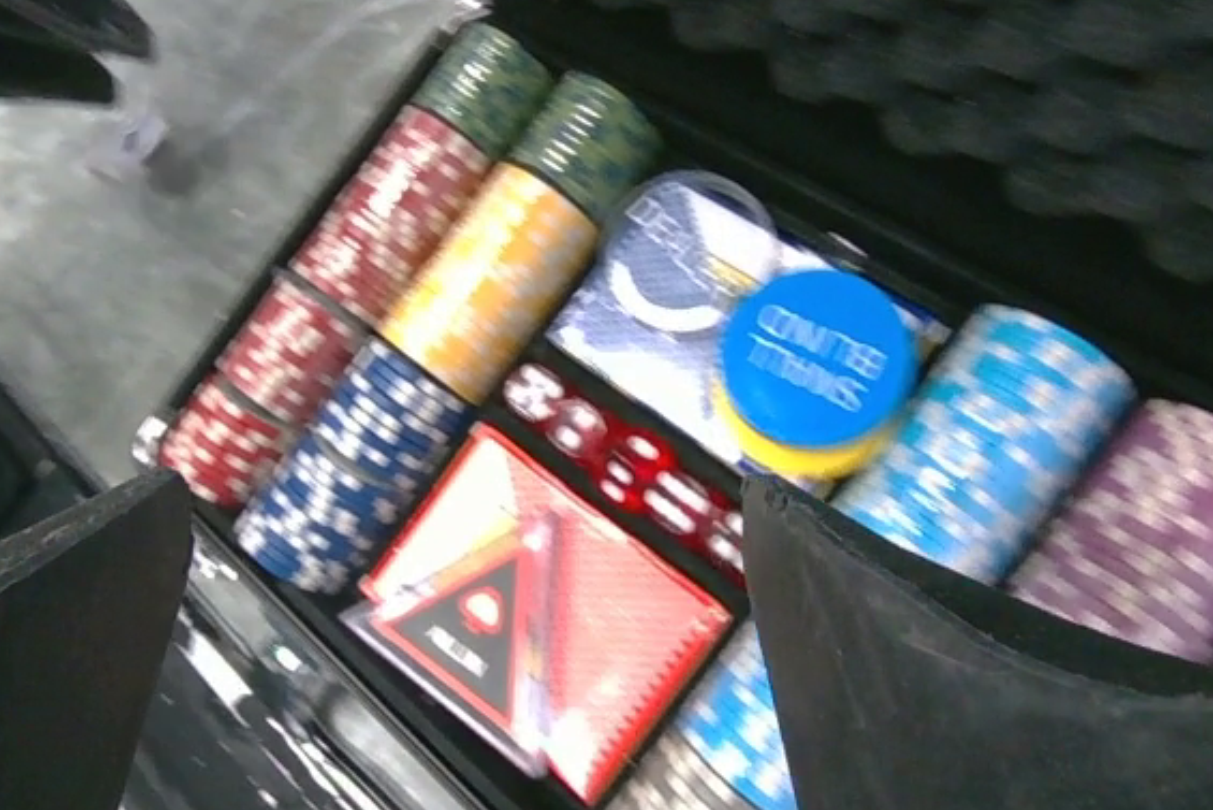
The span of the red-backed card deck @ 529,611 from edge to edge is 91 millimeters.
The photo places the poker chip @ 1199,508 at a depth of 204 millimeters.
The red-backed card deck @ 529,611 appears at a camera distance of 261 millimeters.
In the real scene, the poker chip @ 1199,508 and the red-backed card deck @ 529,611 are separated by 161 millimeters, point to point.
